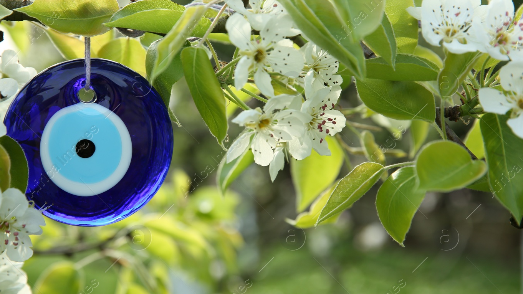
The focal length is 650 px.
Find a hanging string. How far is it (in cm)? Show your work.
Pixel: (87, 63)
Edge pixels: (86, 37), (87, 89)
Size in pixels = √((87 - 86)² + (89 - 37)²) = 52 px
Actual size ≈ 2.2 cm
Distance from the camera = focal length × actual size / size in pixels = 650 × 2.2 / 52 = 27.5 cm
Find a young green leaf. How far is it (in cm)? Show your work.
Pixel: (154, 17)
Edge pixels: (114, 14), (211, 22)
Size in pixels = √((211 - 114)² + (22 - 14)²) = 97 px
Actual size ≈ 4.1 cm
Distance from the camera = focal length × actual size / size in pixels = 650 × 4.1 / 97 = 27.5 cm
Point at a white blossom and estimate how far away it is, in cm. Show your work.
Pixel: (263, 51)
Edge pixels: (235, 14), (289, 76)
Size in pixels = √((289 - 235)² + (76 - 14)²) = 82 px
Actual size ≈ 3.3 cm
Distance from the camera = focal length × actual size / size in pixels = 650 × 3.3 / 82 = 26.2 cm
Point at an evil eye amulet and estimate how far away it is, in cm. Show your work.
Pixel: (91, 142)
Edge pixels: (52, 66), (128, 215)
Size in pixels = √((128 - 52)² + (215 - 66)²) = 167 px
Actual size ≈ 7.2 cm
Distance from the camera = focal length × actual size / size in pixels = 650 × 7.2 / 167 = 28.0 cm
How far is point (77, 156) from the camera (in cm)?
27.7
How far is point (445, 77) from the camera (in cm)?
27.0
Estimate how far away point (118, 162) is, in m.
0.279
